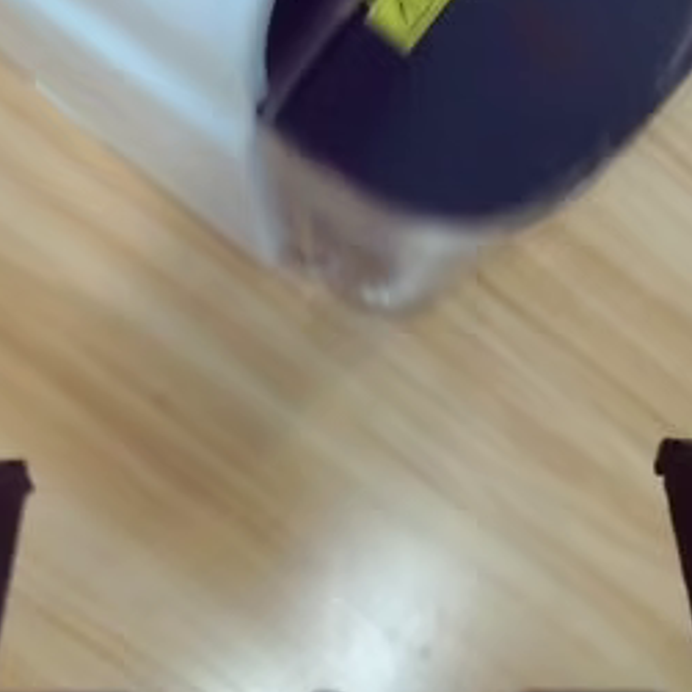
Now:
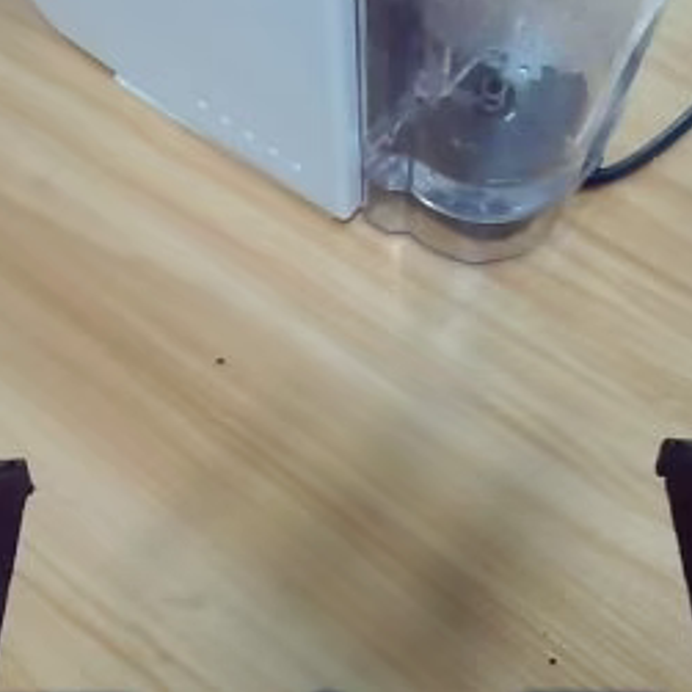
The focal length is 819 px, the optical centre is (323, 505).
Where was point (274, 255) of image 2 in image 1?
[199, 290]
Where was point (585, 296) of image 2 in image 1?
[473, 341]
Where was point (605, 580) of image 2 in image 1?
[464, 588]
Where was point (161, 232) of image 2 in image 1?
[91, 263]
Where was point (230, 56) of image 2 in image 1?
[149, 146]
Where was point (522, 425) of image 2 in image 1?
[410, 461]
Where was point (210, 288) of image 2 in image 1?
[142, 324]
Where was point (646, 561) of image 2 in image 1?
[496, 573]
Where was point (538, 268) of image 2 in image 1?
[435, 312]
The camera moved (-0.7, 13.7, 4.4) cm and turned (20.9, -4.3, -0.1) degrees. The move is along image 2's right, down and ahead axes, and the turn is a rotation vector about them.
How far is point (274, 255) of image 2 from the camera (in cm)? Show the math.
Same point in image 1: (199, 290)
Lens distortion: small
With the camera's turn undone = (199, 290) rotated by (-20.9, 4.3, 0.1) degrees = (265, 594)
Shift in y = 594 - 255 = 339 px
Pixels from centre = 594 - 505 = 89 px
Depth = (focal length × move down - pixels from centre × move ahead) / shift = (819 × 13.7 - 89 × 4.4) / 339 = (11220.3 - 391.6) / 339 = 10828.7 / 339 = 31.9 cm
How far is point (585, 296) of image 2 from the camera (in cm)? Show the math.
Same point in image 1: (473, 341)
Lens distortion: small
With the camera's turn undone = (473, 341) rotated by (-20.9, 4.3, 0.1) degrees = (537, 643)
Shift in y = 643 - 296 = 347 px
Pixels from centre = 643 - 505 = 138 px
Depth = (focal length × move down - pixels from centre × move ahead) / shift = (819 × 13.7 - 138 × 4.4) / 347 = (11220.3 - 607.2) / 347 = 10613.1 / 347 = 30.6 cm
